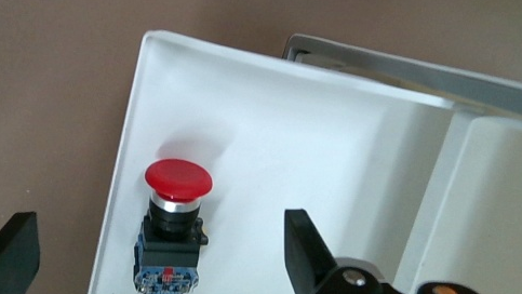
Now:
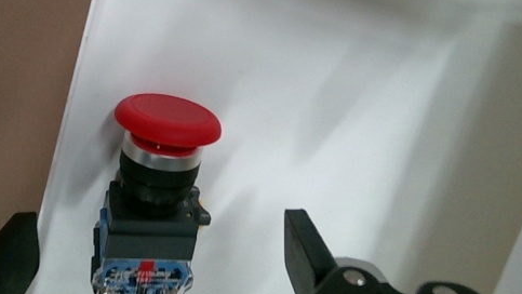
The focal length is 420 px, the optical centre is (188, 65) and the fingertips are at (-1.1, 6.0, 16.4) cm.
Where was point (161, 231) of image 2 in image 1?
[176, 249]
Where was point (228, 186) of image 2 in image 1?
[223, 216]
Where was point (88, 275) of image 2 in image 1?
[131, 277]
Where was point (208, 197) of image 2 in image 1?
[209, 224]
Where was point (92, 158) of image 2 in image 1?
[132, 201]
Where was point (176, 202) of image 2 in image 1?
[185, 230]
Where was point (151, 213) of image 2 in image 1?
[170, 238]
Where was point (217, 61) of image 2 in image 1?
[211, 135]
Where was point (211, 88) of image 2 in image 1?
[208, 152]
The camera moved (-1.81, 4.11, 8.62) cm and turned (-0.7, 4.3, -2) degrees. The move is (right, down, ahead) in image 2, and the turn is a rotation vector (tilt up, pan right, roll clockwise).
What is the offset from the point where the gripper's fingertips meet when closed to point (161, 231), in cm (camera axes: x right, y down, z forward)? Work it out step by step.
Match in image 1: (176, 249)
Lens distortion: small
With the camera's turn undone = (176, 249) rotated by (0.7, -4.3, 2) degrees = (138, 243)
Shift in x = 138 - 161 = -23 px
Pixels from centre = 138 - 188 = -50 px
Depth = (focal length * move right - pixels from centre * move ahead) / shift = (420 * (-1.81) - (-50) * 8.62) / (-23) = (-760.2 - (-431)) / (-23) = -329.2 / (-23) = 14.3 cm
Right of the camera = (x - centre x) * depth / focal length = (161 - 188) * 14.3 / 420 = -0.9 cm
Down from the camera = (y - centre y) * depth / focal length = (231 - 65) * 14.3 / 420 = 5.7 cm
From the fingertips = (right, down, depth) - fingertips = (-0.9, 5.7, 14.3) - (-1.1, 6.0, 16.4) = (0.2, -0.3, -2.1) cm
Is that point where the fingertips would close? yes
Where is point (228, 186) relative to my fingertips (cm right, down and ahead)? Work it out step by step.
Match in image 1: (223, 216)
Lens distortion: small
With the camera's turn undone = (223, 216) rotated by (0.7, -4.3, 2) degrees = (186, 210)
Shift in x = 186 - 228 = -42 px
Pixels from centre = 186 - 188 = -2 px
Depth = (focal length * move right - pixels from centre * move ahead) / shift = (420 * (-1.81) - (-2) * 8.62) / (-42) = (-760.2 - (-17.24)) / (-42) = -742.96 / (-42) = 17.7 cm
Right of the camera = (x - centre x) * depth / focal length = (228 - 188) * 17.7 / 420 = 1.7 cm
Down from the camera = (y - centre y) * depth / focal length = (186 - 65) * 17.7 / 420 = 5.1 cm
From the fingertips = (right, down, depth) - fingertips = (1.7, 5.1, 17.7) - (-1.1, 6.0, 16.4) = (2.8, -0.9, 1.3) cm
Is that point where the fingertips would close? maybe
